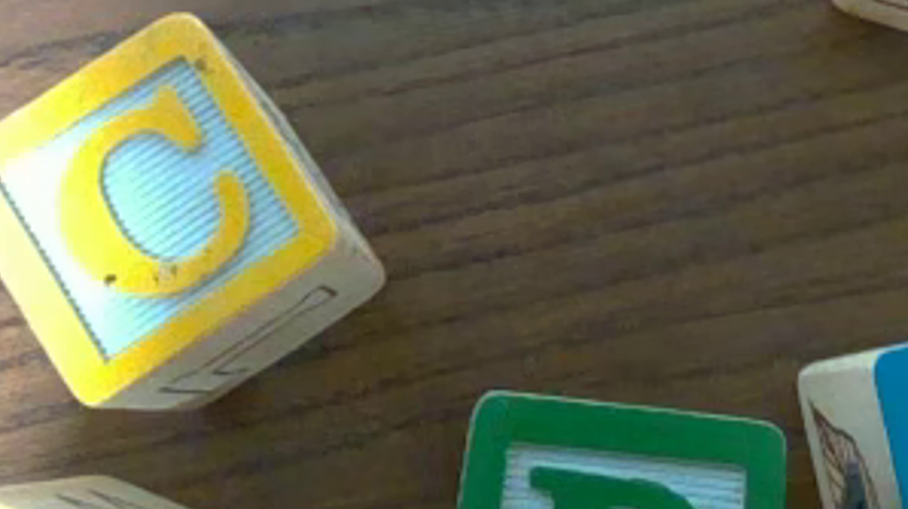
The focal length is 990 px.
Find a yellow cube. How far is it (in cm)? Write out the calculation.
Pixel: (156, 217)
Opposite edges: (25, 313), (295, 140)
Size in pixels = √((295 - 25)² + (313 - 140)²) = 321 px
Actual size ≈ 3.1 cm
Depth = focal length · actual size / size in pixels = 990 · 3.1 / 321 = 9.6 cm
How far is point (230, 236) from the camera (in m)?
0.097
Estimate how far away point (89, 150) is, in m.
0.098
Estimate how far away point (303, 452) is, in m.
0.123
